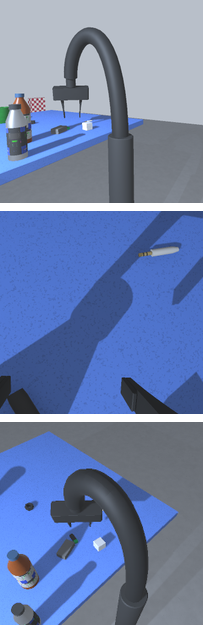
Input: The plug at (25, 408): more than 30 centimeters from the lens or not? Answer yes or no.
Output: no
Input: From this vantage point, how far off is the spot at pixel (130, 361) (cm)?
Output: 20.2
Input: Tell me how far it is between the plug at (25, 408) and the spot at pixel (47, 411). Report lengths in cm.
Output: 2.1
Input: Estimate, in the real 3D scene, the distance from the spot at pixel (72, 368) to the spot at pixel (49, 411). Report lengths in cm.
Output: 4.0
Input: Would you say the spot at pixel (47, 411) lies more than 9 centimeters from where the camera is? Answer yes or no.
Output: yes
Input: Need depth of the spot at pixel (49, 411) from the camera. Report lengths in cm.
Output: 18.3
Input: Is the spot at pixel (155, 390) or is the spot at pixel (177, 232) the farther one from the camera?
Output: spot at pixel (177, 232)
